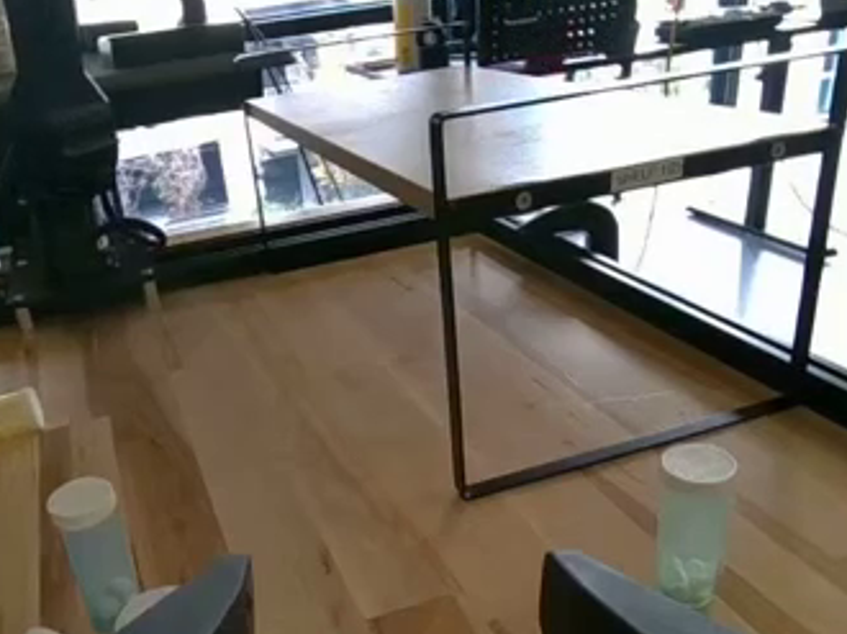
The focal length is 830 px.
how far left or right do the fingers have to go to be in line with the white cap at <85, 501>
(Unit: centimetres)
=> 11.0 centimetres to the left
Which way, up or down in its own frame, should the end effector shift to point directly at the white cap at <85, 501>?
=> down
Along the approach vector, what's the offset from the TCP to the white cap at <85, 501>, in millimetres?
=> about 206 millimetres
